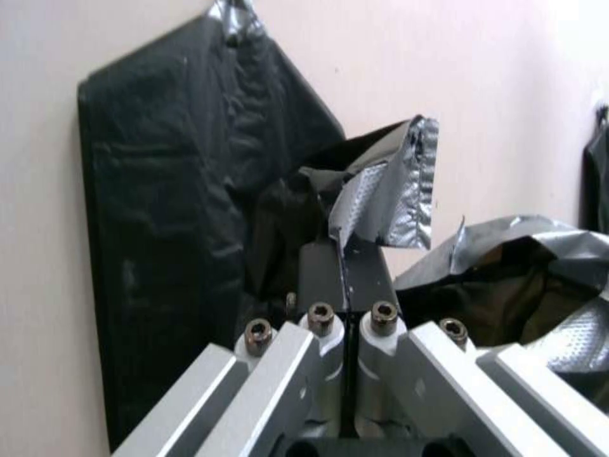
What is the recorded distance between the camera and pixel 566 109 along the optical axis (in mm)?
946

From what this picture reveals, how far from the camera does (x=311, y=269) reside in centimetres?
12.5

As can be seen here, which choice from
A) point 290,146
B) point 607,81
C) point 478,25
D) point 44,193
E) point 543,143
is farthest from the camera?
point 607,81

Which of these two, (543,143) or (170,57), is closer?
(170,57)

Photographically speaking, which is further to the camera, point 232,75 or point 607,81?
point 607,81

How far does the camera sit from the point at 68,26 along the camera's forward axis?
0.271 metres

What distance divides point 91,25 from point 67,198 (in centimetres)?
12.2

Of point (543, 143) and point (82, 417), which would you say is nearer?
point (82, 417)

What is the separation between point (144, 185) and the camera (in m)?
0.281

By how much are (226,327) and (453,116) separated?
536 millimetres

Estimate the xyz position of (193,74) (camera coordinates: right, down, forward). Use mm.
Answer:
(-111, -115, 304)

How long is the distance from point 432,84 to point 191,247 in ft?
1.598

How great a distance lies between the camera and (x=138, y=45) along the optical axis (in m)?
0.299

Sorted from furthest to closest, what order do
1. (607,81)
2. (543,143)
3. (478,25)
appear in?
1. (607,81)
2. (543,143)
3. (478,25)

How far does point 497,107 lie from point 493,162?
0.314ft

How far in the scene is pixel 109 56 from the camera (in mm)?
288

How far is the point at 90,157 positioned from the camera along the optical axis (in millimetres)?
262

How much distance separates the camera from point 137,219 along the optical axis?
0.911ft

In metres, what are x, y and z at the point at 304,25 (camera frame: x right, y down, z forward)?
(-0.001, -0.203, 0.406)

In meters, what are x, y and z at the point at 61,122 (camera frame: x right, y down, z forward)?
(-0.218, -0.072, 0.272)

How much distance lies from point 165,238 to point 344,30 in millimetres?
329

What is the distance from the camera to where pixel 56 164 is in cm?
27.2

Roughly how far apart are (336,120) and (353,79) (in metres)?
0.083
